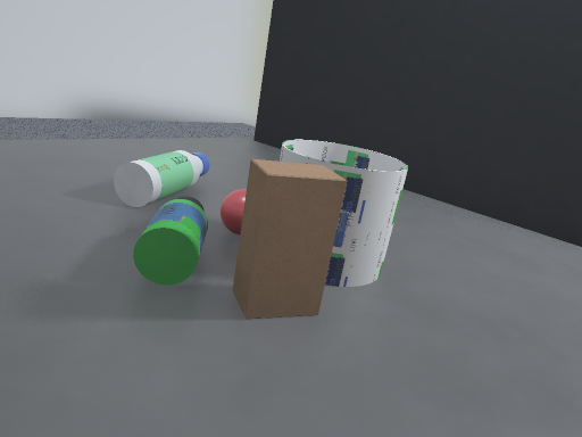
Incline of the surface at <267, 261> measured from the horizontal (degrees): 90
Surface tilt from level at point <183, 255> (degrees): 90
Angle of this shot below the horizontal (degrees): 19
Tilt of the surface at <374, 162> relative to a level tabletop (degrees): 90
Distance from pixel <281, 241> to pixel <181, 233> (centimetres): 7
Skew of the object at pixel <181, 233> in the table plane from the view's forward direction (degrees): 7
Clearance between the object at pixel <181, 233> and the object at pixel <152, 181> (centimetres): 5
